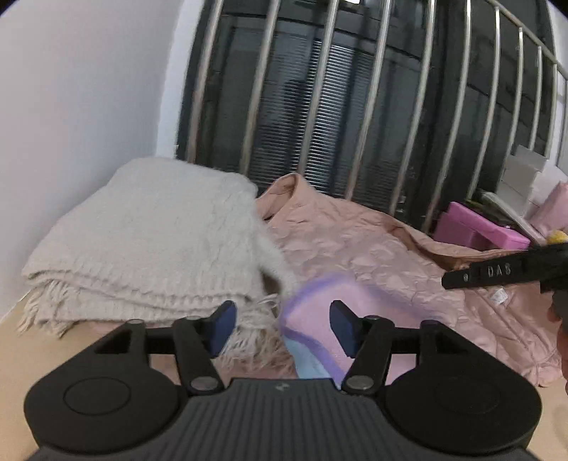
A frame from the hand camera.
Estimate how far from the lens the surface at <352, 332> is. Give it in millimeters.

~103 millimeters

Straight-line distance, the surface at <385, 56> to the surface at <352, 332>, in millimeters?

~727 millimeters

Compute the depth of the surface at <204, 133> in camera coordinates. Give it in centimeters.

~62.4 centimeters

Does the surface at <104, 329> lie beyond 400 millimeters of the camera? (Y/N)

N

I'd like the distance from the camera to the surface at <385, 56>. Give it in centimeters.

~54.0 centimeters

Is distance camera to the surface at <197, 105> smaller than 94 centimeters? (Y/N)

Y

